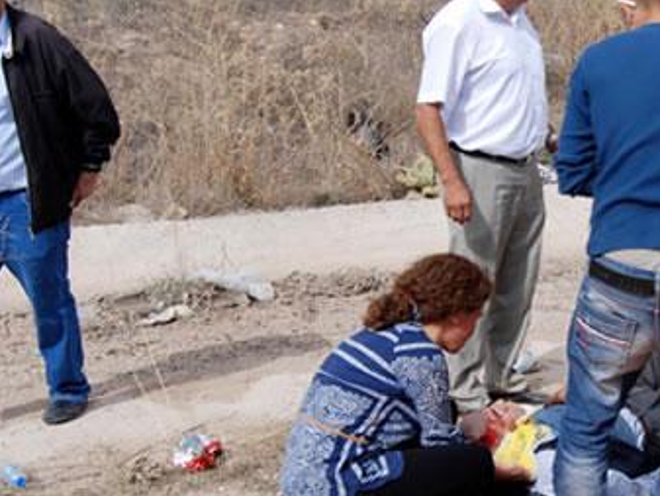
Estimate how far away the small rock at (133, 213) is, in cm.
846.9
